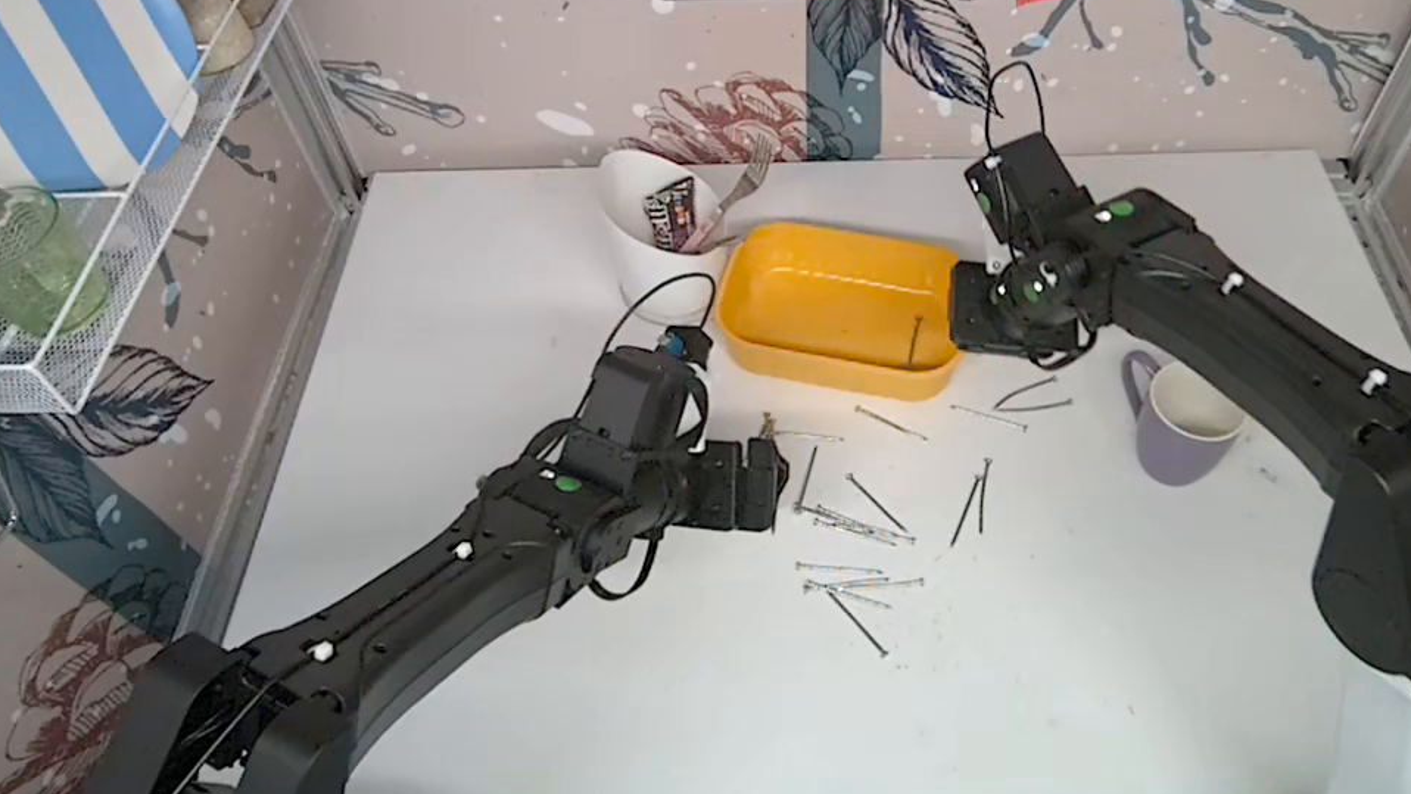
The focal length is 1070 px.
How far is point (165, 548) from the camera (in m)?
0.950
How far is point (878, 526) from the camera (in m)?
0.963
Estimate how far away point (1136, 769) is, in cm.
83.5
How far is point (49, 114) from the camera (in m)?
0.748
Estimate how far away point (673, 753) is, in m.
0.842
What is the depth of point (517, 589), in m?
0.576
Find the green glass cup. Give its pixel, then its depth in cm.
(12, 243), 70.3 cm
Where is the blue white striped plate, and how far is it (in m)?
(33, 46), 0.746 m
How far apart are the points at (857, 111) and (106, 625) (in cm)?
86.4
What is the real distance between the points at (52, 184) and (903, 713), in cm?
74.3
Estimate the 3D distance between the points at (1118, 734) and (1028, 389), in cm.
32.0
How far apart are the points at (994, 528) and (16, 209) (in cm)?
78.7
